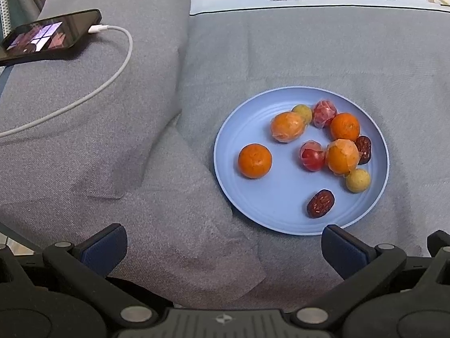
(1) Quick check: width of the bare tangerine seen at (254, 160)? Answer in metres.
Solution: about 0.037 metres
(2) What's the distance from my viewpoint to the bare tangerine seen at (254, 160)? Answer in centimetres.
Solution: about 31.7 centimetres
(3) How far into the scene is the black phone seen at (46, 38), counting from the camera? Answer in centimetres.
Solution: about 27.9 centimetres
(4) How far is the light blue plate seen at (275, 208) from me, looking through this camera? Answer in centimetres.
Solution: about 31.0 centimetres
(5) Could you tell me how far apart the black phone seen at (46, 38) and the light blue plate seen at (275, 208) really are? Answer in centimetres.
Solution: about 32.1 centimetres
